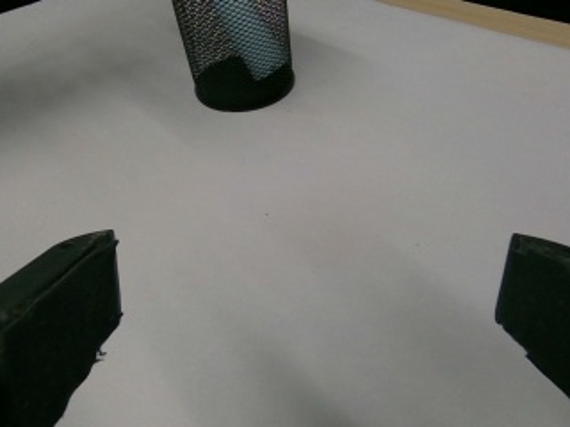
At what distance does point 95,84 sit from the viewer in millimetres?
349

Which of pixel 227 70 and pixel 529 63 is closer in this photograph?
pixel 227 70

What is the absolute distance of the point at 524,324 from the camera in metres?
0.075

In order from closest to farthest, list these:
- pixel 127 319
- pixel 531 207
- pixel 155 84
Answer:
1. pixel 127 319
2. pixel 531 207
3. pixel 155 84

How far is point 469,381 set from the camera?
156 mm

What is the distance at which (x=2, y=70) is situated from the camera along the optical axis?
1.273 ft

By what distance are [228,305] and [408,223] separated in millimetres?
104

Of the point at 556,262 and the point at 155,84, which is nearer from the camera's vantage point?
the point at 556,262

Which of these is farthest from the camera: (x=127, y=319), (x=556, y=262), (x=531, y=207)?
(x=531, y=207)

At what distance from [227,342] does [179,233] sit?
7.4cm

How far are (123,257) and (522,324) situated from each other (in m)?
0.194

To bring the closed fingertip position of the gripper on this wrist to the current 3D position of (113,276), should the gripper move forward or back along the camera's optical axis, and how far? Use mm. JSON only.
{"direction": "back", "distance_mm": 29}

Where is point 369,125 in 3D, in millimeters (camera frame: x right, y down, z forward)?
(58, -61, 270)

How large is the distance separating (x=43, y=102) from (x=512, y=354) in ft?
1.276

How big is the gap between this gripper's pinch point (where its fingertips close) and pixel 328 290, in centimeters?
8.4

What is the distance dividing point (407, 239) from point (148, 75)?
277mm

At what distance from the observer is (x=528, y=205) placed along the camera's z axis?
21.1 cm

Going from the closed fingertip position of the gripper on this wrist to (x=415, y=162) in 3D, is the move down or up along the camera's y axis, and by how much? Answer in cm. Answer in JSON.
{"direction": "up", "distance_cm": 3.8}

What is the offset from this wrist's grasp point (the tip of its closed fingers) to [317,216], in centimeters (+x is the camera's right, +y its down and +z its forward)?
(1.4, -0.5, 10.8)

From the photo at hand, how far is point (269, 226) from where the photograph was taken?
8.59 inches

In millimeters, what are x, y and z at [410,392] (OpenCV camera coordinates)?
(50, 71, 155)

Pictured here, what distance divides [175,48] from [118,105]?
99 millimetres

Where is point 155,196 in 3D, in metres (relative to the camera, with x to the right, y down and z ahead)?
(-0.082, -0.011, 0.244)

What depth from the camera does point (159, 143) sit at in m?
0.280

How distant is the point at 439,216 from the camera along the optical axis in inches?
8.35

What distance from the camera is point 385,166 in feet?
0.794

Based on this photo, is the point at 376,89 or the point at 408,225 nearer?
the point at 408,225
